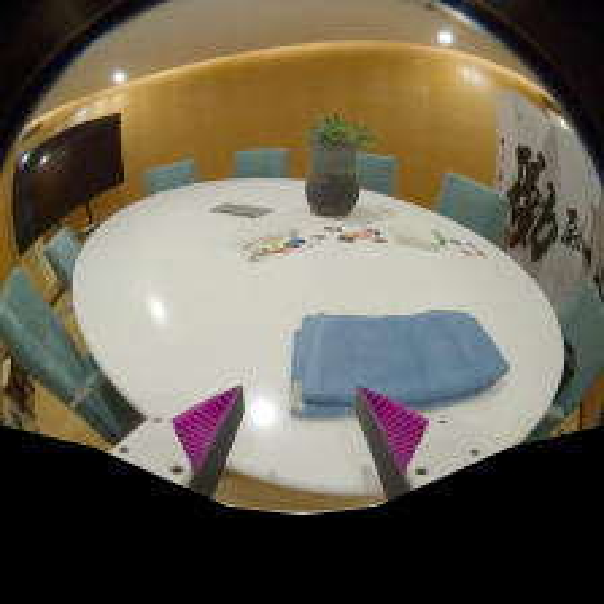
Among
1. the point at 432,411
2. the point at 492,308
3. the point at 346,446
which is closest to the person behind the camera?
the point at 346,446

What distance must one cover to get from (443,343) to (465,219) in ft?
4.034

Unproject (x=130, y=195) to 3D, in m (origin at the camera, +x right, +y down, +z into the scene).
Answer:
(-2.474, -1.523, 2.440)

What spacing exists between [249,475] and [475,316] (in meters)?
0.506

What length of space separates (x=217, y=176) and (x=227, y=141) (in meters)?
0.561

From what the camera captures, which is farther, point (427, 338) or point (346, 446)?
point (427, 338)

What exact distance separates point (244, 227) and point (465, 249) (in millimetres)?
775

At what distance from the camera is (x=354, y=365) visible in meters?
0.310

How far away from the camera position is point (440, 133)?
1733 millimetres

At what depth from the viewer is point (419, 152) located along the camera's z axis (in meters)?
2.041

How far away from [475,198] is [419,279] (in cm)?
107.4

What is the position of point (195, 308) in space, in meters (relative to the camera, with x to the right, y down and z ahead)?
(-0.209, 0.015, 0.430)

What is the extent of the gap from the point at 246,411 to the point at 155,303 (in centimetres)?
33.1

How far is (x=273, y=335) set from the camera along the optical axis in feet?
1.247

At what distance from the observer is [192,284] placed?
0.497m

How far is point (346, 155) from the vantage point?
677mm

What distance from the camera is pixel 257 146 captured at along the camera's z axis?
2.679m

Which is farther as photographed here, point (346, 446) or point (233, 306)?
point (233, 306)

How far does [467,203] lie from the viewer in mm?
1074

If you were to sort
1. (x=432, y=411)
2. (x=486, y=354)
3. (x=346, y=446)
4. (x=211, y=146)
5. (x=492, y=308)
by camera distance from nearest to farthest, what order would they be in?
(x=346, y=446), (x=432, y=411), (x=486, y=354), (x=492, y=308), (x=211, y=146)

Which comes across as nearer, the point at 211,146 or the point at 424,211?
the point at 424,211

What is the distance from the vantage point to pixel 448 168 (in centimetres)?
193.6

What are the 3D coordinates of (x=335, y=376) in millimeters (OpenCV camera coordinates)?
(43, 98, 295)
